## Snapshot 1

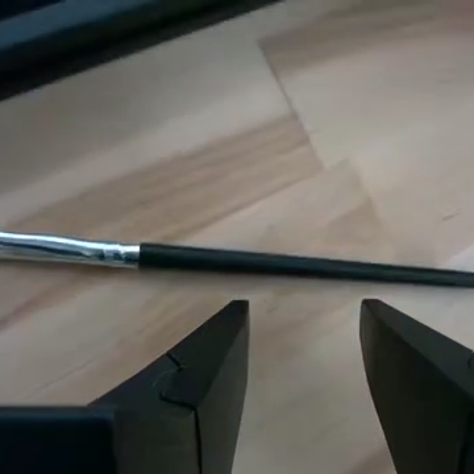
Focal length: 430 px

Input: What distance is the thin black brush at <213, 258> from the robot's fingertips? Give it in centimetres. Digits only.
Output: 2.9
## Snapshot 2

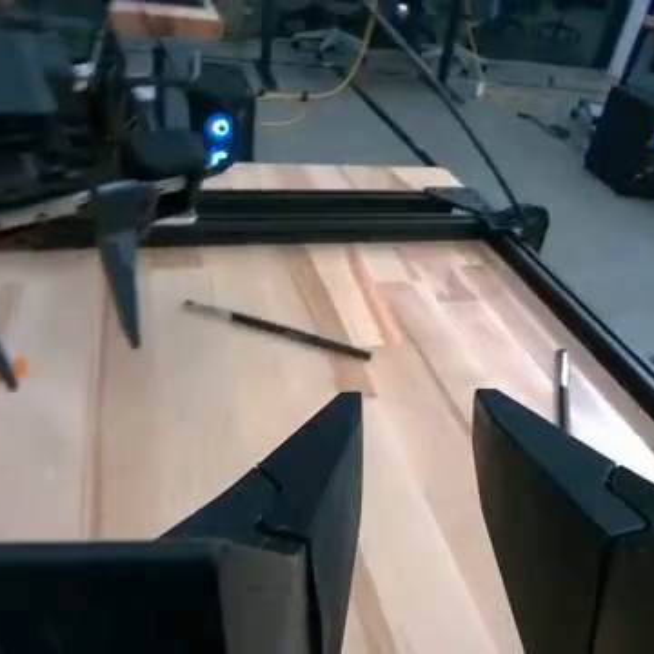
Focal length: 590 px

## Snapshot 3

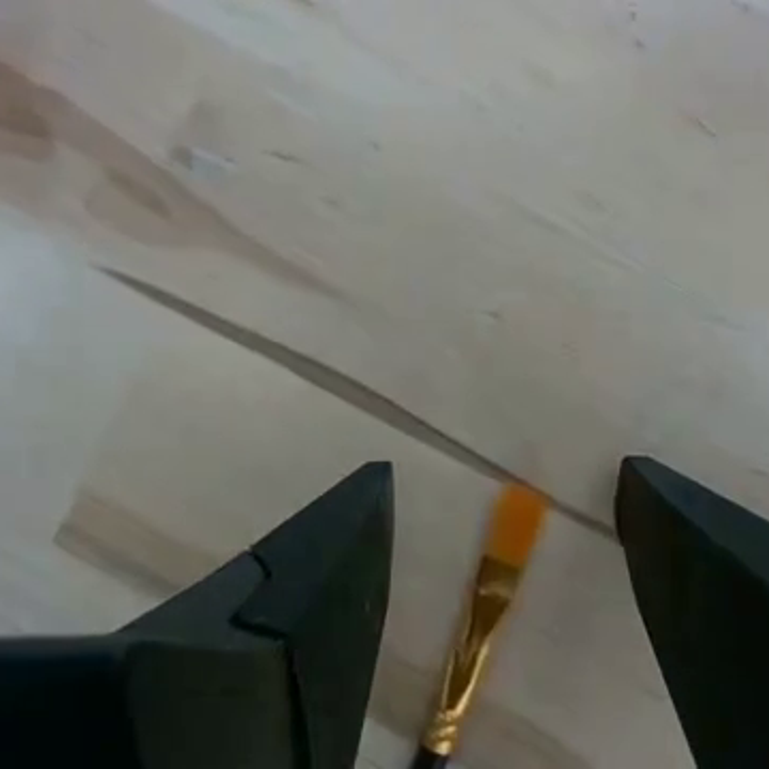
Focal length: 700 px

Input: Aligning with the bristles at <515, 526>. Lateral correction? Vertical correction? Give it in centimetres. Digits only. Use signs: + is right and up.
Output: [-0.1, -0.6]
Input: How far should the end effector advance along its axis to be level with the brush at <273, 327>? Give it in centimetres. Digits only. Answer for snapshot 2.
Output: 29.8
